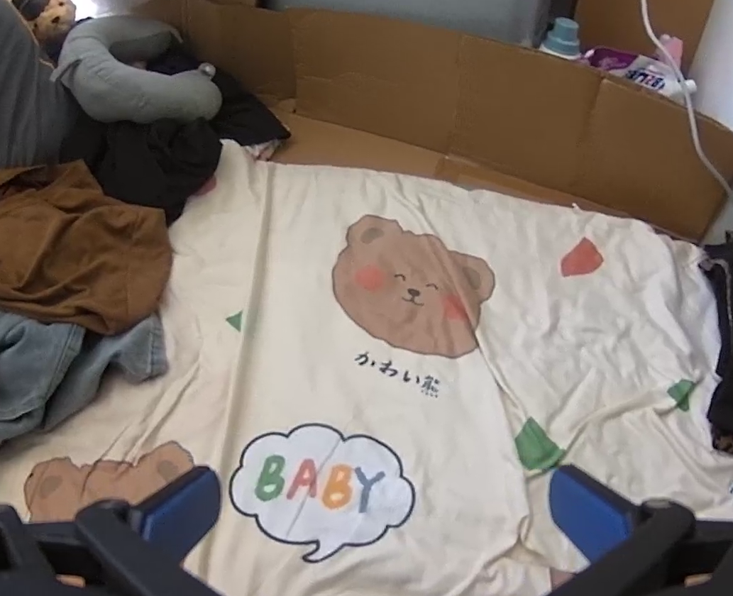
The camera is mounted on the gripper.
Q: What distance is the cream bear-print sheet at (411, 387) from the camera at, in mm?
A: Its depth is about 548 mm.
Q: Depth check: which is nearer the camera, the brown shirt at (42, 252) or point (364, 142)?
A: The nearer one is the brown shirt at (42, 252).
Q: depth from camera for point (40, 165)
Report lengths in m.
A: Roughly 0.616 m.
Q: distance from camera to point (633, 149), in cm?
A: The depth is 64.5 cm.
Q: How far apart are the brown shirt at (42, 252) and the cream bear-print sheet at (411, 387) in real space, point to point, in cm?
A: Roughly 44.5 cm in a straight line.
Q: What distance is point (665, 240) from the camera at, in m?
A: 0.672 m from the camera.
